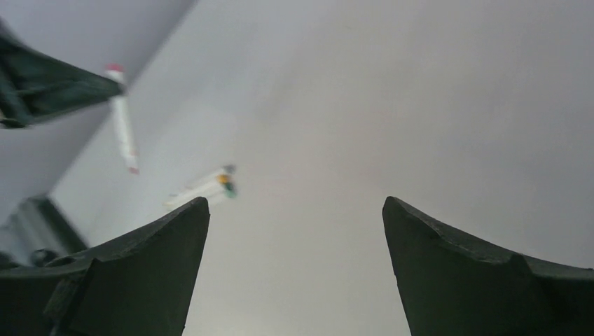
Is the white pen at x=118, y=101 positioned less than 60 centimetres from the arm's fingertips?
a. Yes b. No
Answer: a.
